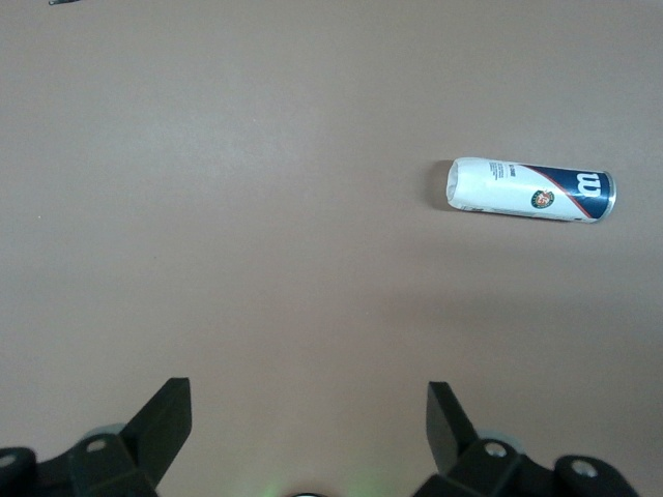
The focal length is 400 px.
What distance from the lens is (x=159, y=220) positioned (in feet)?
2.09

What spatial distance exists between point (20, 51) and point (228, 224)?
0.40 meters

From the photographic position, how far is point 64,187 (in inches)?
24.87

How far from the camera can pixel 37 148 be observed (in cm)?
62.3

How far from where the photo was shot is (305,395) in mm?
676

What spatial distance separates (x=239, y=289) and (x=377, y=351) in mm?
247

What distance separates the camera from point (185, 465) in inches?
27.77

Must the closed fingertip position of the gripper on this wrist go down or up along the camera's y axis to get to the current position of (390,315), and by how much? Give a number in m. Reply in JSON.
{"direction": "down", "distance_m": 0.039}

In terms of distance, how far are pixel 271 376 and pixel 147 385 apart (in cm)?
21.6

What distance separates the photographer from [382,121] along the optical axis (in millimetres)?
602

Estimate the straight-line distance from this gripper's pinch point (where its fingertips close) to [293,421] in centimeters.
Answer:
57.1

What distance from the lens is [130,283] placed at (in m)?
0.65

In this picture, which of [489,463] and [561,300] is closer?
[489,463]

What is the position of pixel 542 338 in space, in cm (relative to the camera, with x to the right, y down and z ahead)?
(33.7, 13.8, 64.8)

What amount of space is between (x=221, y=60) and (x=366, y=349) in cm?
50.2

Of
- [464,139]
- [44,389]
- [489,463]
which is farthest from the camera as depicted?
[44,389]

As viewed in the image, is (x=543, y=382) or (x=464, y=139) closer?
(x=464, y=139)

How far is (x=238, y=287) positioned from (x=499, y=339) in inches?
17.01

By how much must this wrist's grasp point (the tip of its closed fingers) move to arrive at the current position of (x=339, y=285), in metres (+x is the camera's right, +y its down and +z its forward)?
(0.017, -0.011, 0.480)

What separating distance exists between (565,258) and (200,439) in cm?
68.0

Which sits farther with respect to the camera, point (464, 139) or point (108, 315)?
point (108, 315)

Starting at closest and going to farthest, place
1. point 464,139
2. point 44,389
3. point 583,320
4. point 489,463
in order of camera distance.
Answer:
point 489,463 → point 464,139 → point 583,320 → point 44,389

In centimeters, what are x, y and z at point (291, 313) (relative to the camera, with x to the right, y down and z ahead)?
(-7.0, 9.8, 65.4)

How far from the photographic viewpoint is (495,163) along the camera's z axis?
0.55m

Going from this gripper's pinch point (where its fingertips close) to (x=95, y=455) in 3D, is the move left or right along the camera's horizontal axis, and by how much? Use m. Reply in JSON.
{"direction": "left", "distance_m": 0.050}

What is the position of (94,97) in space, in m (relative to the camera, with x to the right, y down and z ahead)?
(-0.367, -0.237, 0.608)

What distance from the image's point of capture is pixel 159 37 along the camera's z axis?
0.59 meters
